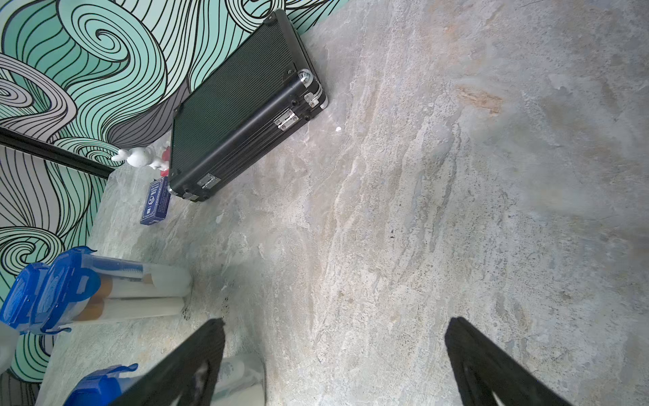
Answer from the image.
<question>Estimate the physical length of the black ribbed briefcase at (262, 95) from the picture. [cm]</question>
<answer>29.3</answer>
